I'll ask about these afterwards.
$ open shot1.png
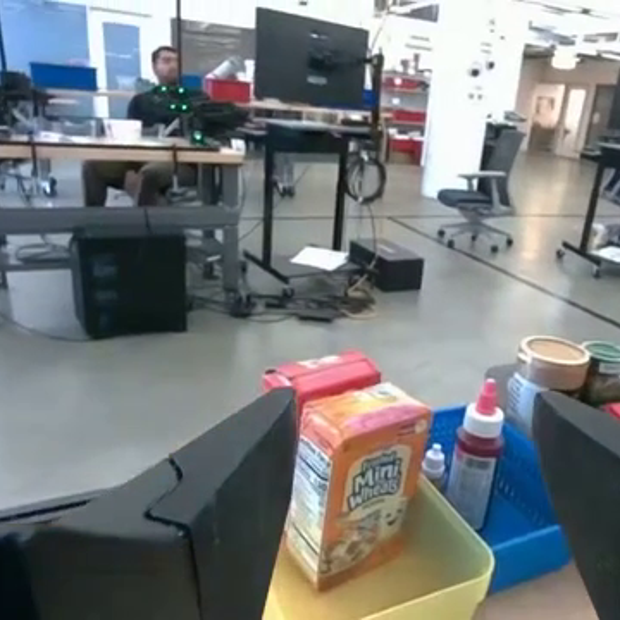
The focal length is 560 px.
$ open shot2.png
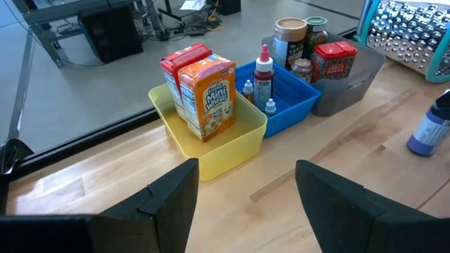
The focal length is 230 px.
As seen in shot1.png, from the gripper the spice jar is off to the right.
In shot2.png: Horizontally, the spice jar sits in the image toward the right.
